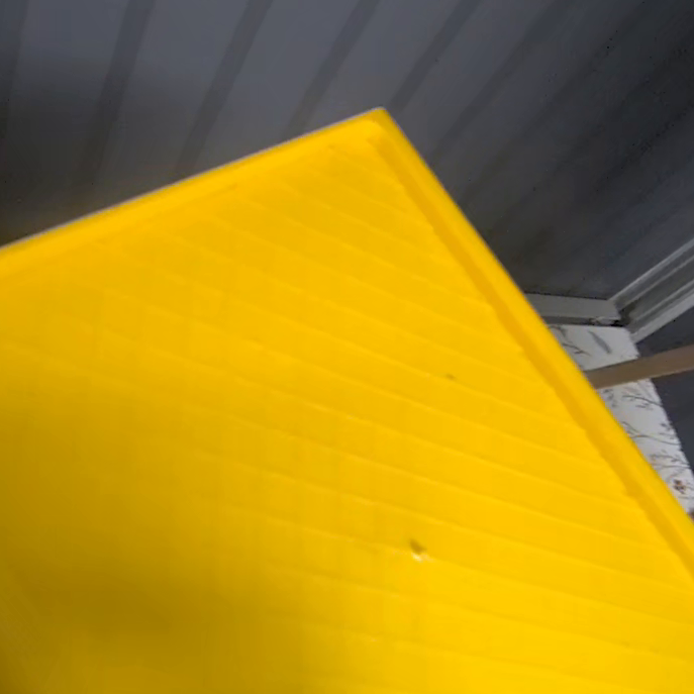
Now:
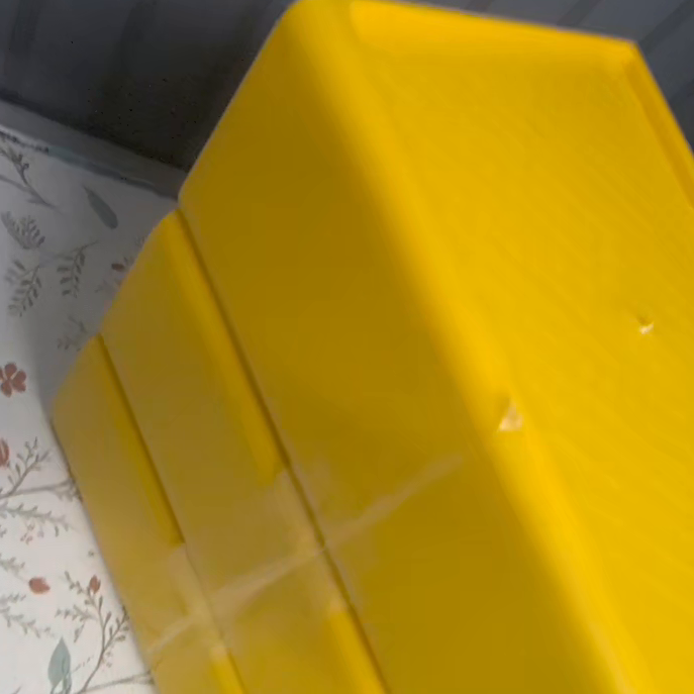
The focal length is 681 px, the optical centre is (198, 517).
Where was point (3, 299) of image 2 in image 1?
out of view
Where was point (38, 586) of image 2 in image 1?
out of view
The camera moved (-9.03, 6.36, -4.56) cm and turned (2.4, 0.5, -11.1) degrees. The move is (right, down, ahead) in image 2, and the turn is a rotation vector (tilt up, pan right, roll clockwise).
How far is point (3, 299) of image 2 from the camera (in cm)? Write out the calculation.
Same point in image 1: out of view, so can't triangulate
Estimated depth ≈ 35.5 cm
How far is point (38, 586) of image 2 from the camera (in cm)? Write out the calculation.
Same point in image 1: out of view, so can't triangulate
Estimated depth ≈ 31.9 cm
